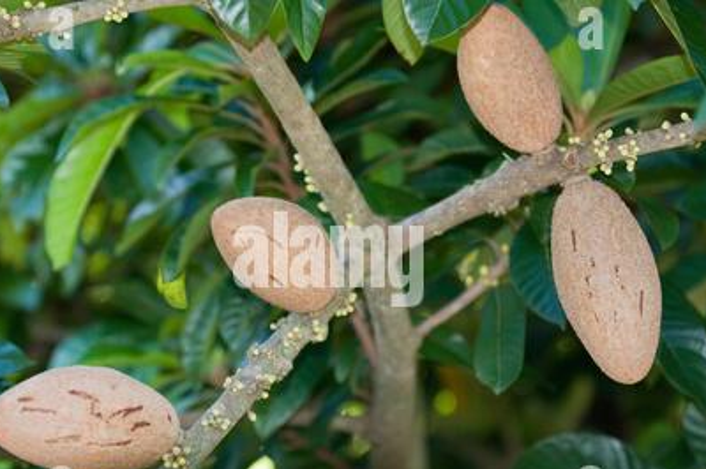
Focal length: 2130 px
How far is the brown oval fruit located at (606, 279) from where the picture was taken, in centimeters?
Looks like 137.9cm.
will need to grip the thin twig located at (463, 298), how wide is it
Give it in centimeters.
1.1cm or so.
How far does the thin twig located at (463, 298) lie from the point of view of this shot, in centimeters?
Depth: 170.7cm.
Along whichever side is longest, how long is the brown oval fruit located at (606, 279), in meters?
0.138m.
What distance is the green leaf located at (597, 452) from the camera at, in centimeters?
Estimated at 179.9cm.
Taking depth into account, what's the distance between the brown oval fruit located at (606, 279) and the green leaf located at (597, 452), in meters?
The distance is about 0.448m.
